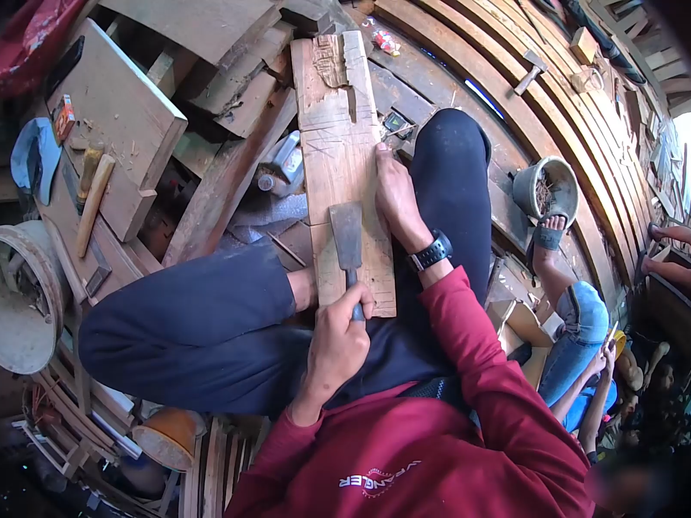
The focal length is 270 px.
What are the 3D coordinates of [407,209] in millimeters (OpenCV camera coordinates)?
(79, -63, 330)

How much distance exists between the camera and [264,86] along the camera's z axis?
367 millimetres

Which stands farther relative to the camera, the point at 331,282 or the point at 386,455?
the point at 331,282

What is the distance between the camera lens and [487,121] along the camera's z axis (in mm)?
846

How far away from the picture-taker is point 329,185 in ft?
1.232

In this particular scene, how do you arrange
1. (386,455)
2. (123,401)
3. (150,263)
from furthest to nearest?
1. (123,401)
2. (150,263)
3. (386,455)

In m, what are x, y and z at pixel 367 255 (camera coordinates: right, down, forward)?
(0.033, -0.005, 0.390)

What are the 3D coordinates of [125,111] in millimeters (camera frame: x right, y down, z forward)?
(-313, -219, 240)

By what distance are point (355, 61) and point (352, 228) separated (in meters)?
0.265

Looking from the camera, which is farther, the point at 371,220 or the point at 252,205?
the point at 252,205

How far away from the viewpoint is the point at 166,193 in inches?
35.15

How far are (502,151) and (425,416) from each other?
3.348ft

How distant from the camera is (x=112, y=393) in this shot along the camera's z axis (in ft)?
2.119

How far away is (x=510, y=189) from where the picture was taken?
92.7 cm

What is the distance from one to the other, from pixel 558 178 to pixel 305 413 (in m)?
1.176

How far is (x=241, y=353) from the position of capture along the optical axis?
33.6 centimetres

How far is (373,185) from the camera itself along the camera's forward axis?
0.365 metres

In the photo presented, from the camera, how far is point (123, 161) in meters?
0.263

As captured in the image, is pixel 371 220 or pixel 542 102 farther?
pixel 542 102

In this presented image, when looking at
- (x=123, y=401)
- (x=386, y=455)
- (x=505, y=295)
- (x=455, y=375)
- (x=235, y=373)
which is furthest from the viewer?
(x=123, y=401)

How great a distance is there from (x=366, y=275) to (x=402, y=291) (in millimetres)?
70

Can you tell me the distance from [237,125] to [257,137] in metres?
0.112

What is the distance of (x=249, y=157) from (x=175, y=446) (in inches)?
48.14
